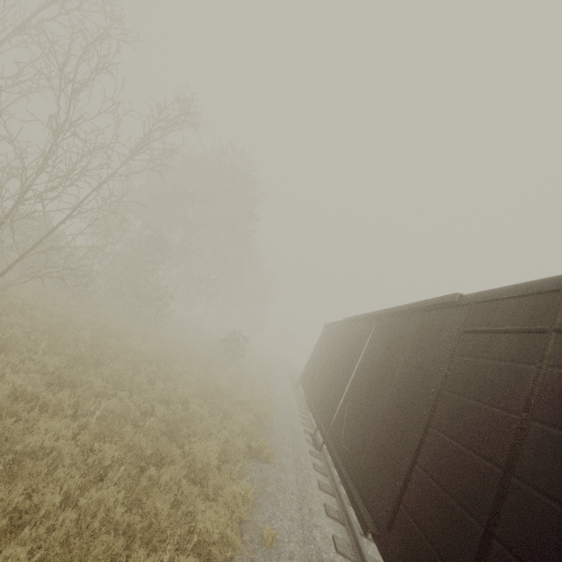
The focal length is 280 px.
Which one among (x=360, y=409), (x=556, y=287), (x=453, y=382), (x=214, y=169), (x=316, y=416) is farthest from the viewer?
(x=214, y=169)

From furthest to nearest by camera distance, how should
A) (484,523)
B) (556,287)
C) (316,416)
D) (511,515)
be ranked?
(316,416) > (556,287) > (484,523) > (511,515)

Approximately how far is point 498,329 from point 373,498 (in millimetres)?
3029

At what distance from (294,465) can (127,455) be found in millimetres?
4768

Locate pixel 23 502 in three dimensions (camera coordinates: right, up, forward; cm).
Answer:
(-322, -277, 351)

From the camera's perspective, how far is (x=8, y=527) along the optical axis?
3.50m

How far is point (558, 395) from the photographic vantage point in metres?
2.40

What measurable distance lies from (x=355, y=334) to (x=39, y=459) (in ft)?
26.5

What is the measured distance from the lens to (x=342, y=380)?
27.1 feet

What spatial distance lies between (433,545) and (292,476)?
5327 mm

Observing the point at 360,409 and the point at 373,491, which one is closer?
the point at 373,491

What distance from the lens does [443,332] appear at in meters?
4.50

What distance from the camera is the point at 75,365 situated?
7746mm

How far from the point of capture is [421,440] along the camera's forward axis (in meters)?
3.72

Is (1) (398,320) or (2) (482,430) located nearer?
(2) (482,430)

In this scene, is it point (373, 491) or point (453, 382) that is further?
point (373, 491)

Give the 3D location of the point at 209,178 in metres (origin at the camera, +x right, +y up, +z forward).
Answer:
(-6.55, 9.36, 25.72)

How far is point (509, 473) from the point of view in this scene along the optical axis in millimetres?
2443

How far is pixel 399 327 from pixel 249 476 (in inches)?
200

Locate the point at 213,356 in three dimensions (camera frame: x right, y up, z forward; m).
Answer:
(-4.39, -4.96, 18.34)

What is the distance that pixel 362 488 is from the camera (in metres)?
4.59

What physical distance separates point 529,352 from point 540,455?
0.98 m

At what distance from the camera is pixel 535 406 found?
254cm
